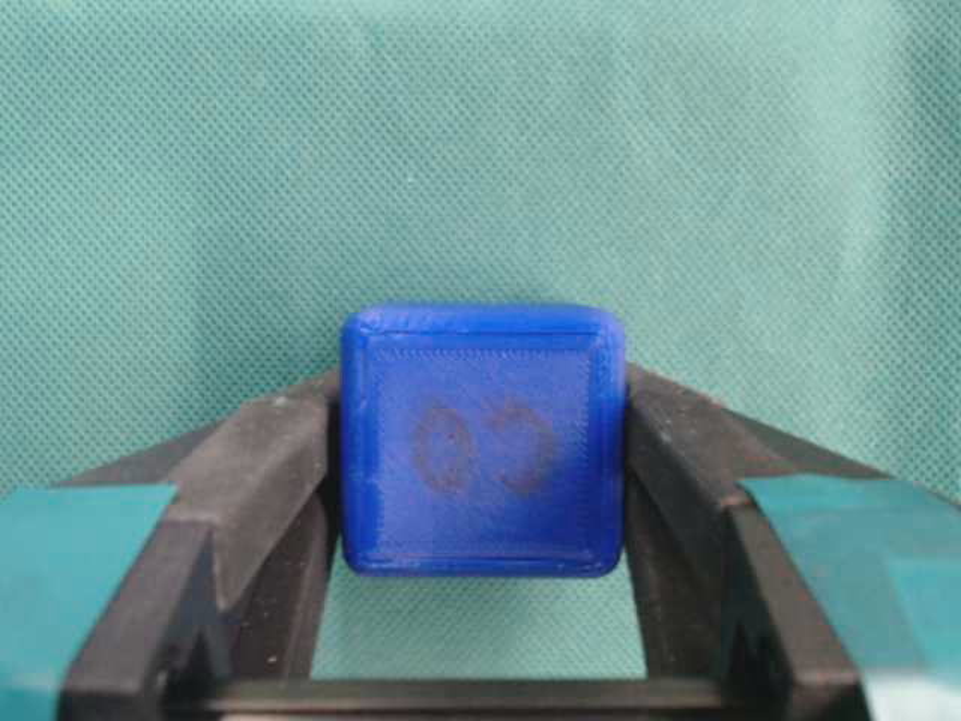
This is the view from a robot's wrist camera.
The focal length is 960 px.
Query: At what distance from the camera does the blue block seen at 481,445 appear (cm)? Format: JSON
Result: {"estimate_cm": 13}
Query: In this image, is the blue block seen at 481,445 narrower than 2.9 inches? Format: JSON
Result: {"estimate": true}
